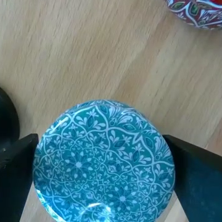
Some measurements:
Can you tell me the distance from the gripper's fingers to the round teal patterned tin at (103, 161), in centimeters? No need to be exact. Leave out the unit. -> 3
